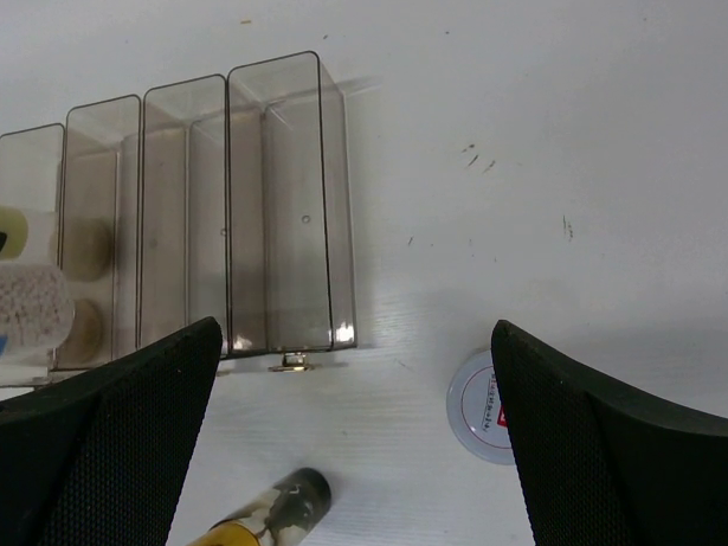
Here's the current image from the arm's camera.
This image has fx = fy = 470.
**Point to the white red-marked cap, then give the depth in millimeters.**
(487, 405), 252 mm

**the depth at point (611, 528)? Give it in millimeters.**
75 mm

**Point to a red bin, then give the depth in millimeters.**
I can't find the red bin in this picture.

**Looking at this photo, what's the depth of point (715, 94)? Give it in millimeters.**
325 mm

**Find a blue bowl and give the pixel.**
I can't see the blue bowl here.

